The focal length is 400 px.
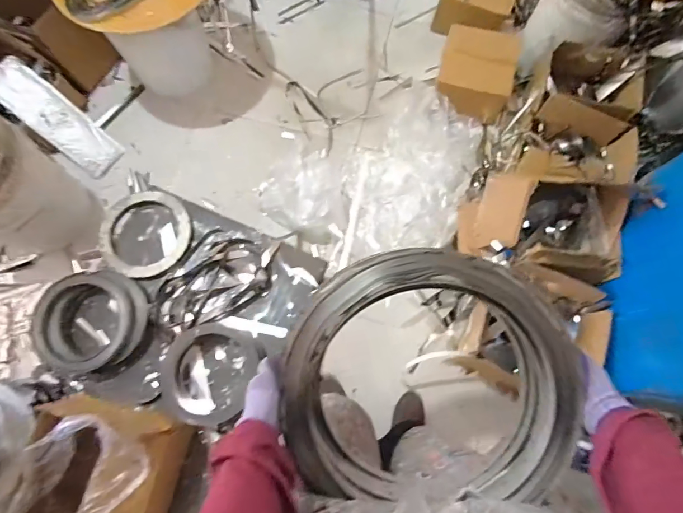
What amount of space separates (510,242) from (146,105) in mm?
1359

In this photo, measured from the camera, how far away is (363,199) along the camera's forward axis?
140.8 centimetres

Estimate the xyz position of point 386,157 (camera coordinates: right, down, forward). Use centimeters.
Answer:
(16.2, -35.8, 143.8)

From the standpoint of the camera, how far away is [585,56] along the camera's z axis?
1.283 metres

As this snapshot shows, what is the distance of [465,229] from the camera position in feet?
3.821

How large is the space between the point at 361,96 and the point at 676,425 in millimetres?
1494

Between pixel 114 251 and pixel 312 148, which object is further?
pixel 312 148

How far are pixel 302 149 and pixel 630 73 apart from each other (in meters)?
1.101

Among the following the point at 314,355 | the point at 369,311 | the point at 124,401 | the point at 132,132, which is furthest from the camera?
the point at 132,132

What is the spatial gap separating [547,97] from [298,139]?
0.835 metres

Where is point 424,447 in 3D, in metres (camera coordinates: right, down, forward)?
(0.151, 0.345, 0.719)

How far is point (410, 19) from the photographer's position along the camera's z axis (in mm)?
1726

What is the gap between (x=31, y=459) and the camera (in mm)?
770

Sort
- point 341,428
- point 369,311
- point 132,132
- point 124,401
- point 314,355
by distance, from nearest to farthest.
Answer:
point 314,355 < point 341,428 < point 124,401 < point 369,311 < point 132,132

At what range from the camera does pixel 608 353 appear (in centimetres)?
97.1

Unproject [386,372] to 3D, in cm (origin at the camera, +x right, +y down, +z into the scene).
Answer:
(14.0, 35.7, 122.5)

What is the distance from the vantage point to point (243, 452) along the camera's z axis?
15.76 inches

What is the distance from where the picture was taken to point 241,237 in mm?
1192

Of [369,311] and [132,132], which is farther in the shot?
[132,132]

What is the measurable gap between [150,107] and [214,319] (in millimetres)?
896

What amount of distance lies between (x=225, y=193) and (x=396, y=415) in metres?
0.945

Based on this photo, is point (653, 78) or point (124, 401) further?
point (653, 78)

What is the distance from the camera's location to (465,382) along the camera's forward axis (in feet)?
4.009
